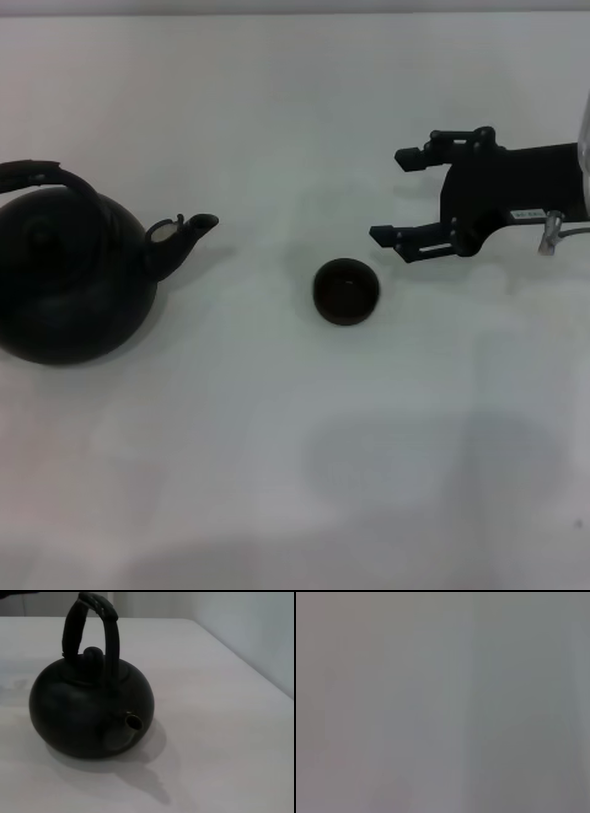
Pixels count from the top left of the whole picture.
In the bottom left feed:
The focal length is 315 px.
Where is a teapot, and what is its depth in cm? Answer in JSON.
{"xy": [89, 714], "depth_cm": 28.7}
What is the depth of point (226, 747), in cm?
37.5
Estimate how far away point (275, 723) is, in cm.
42.9
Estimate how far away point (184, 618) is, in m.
0.80
